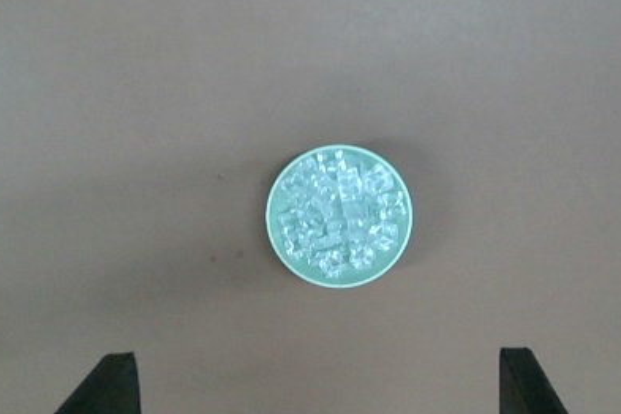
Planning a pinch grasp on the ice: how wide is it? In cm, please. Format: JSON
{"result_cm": 10.9}

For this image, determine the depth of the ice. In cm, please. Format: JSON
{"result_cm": 58.0}

